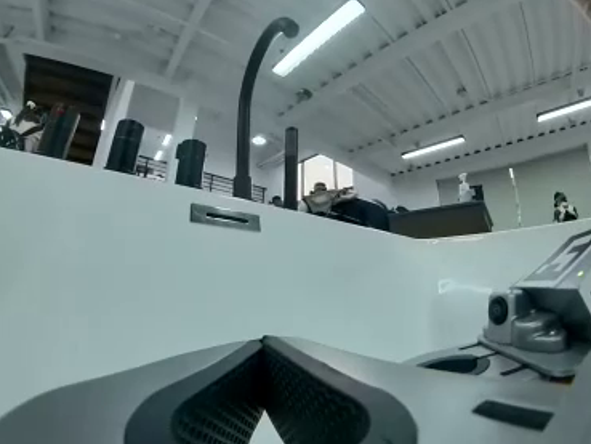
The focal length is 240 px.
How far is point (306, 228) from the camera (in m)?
0.440
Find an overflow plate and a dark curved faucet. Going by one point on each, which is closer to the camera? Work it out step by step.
Overflow plate: pixel (225, 218), depth ≈ 35.2 cm
Dark curved faucet: pixel (245, 113), depth ≈ 44.1 cm
Comparison: 35.2 < 44.1
Closer: overflow plate
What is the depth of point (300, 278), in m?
0.412
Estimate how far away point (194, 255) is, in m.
0.318
